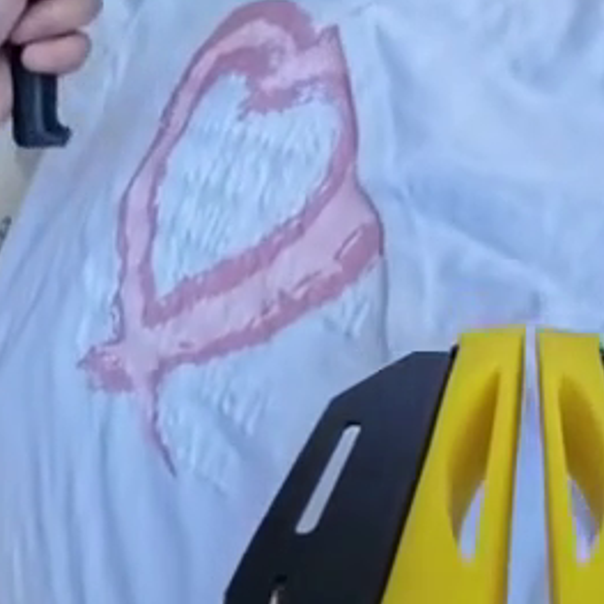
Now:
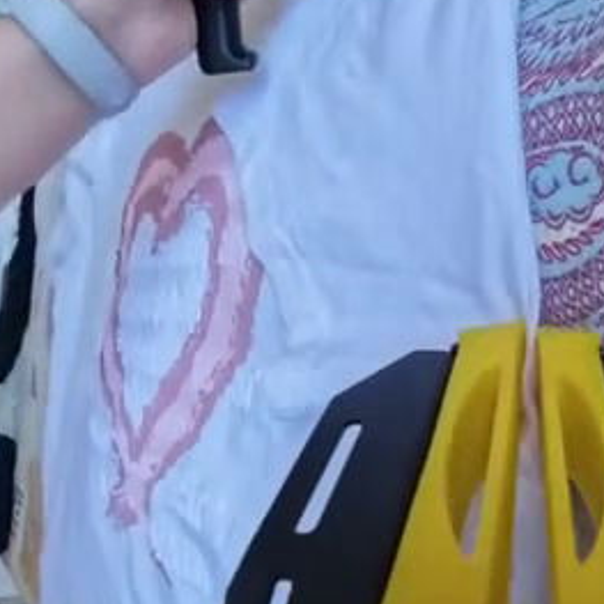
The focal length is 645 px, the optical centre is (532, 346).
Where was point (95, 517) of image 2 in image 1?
[58, 364]
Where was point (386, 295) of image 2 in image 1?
[579, 291]
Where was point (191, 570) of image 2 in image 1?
[217, 471]
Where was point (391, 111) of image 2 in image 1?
out of view
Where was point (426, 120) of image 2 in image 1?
out of view
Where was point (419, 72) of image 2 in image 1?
out of view
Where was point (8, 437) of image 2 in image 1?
out of view
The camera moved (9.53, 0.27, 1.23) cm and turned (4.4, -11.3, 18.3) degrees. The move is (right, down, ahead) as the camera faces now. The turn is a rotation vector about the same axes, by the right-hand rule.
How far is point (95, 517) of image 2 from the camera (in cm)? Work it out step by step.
Match in image 1: (58, 364)
Lens distortion: too large to triangulate
Estimated depth: about 36.5 cm
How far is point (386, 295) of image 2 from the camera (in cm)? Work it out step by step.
Match in image 1: (579, 291)
Lens distortion: small
With the camera's turn undone = (579, 291) rotated by (-4.4, 11.3, -18.3) degrees = (695, 306)
Disparity in x = 695 - 386 = 309 px
Pixels from centre = 695 - 532 = 163 px
Depth = (focal length * move right - pixels from centre * move ahead) / disparity = (645 * 9.53 - 163 * 1.23) / 309 = (6146.85 - 200.49) / 309 = 5946.36 / 309 = 19.2 cm
